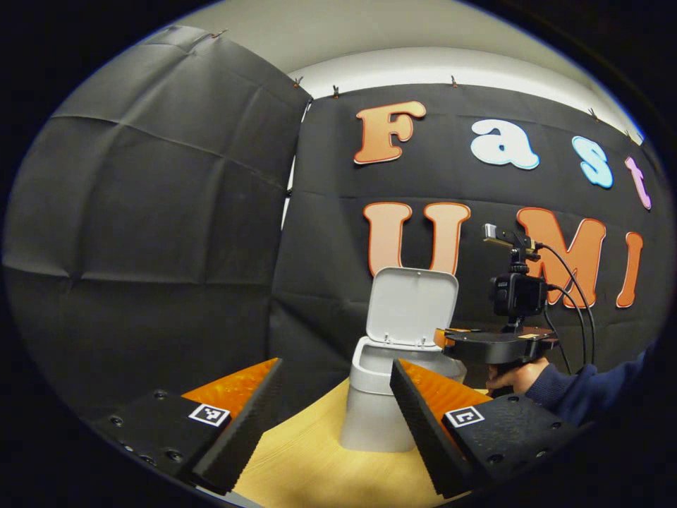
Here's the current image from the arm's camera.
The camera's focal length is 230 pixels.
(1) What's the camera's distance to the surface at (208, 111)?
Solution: I'd estimate 18.1 in.
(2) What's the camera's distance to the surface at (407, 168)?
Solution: I'd estimate 28.1 in.
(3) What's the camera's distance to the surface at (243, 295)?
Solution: I'd estimate 26.4 in.
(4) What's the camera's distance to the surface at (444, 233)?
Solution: I'd estimate 24.4 in.
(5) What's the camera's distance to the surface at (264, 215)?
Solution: I'd estimate 29.5 in.
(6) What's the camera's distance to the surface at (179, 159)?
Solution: I'd estimate 16.8 in.
